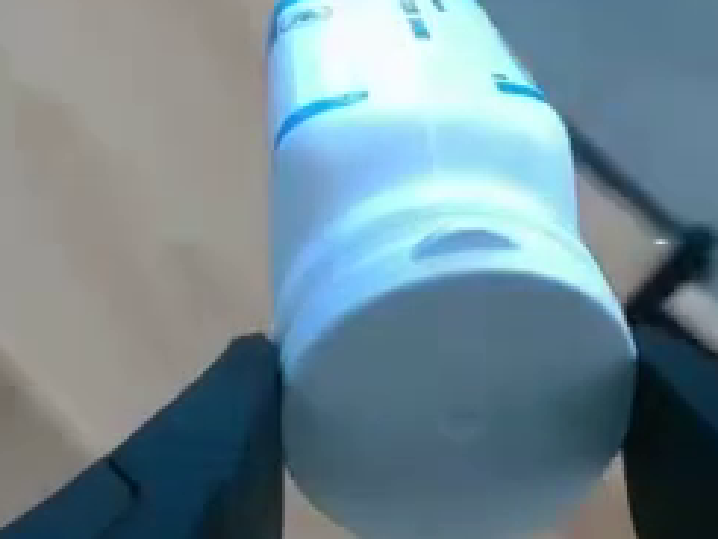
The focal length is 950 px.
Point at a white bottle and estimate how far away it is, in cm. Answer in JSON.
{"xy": [451, 337], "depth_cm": 9.4}
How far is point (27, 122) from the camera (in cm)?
36.3
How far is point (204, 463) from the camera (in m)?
0.073
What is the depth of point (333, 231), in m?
0.104
